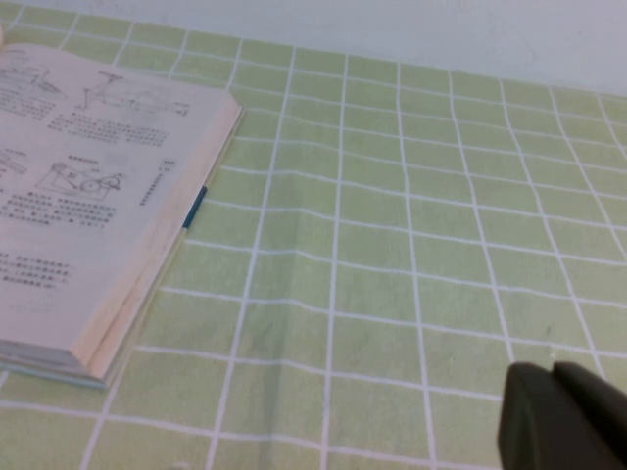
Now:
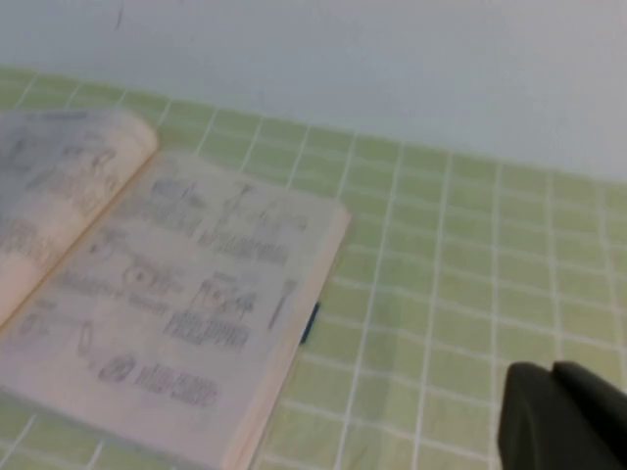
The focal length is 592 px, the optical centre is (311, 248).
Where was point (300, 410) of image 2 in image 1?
[184, 293]
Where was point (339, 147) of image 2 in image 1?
[224, 50]
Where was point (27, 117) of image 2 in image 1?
out of view
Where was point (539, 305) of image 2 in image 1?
[455, 183]
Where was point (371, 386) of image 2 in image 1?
[273, 265]
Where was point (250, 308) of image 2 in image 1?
[116, 188]
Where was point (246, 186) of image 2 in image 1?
[112, 76]
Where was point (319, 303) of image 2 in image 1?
[206, 188]
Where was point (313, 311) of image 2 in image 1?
[198, 196]
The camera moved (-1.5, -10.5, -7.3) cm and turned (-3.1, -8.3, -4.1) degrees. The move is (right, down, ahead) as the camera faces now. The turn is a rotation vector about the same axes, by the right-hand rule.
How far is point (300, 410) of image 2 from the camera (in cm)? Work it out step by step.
Match in image 1: (184, 293)
Lens distortion: small
With the camera's turn undone = (184, 293) rotated by (3.1, 8.3, 4.1) degrees = (270, 254)
Disparity in y = 254 - 410 = -156 px
Pixels from centre = 254 - 248 = 6 px
Depth = (focal length × move down - pixels from centre × move ahead) / disparity = (592 × (-10.5) - 6 × (-7.3)) / (-156) = (-6216 - (-43.8)) / (-156) = -6172.2 / (-156) = 39.6 cm
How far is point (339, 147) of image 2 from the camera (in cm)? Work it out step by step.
Match in image 1: (224, 50)
Lens distortion: small
With the camera's turn undone = (224, 50) rotated by (3.1, 8.3, 4.1) degrees = (325, 13)
Disparity in y = 13 - 147 = -134 px
Pixels from centre = 13 - 248 = -235 px
Depth = (focal length × move down - pixels from centre × move ahead) / disparity = (592 × (-10.5) - (-235) × (-7.3)) / (-134) = (-6216 - 1715.5) / (-134) = -7931.5 / (-134) = 59.2 cm
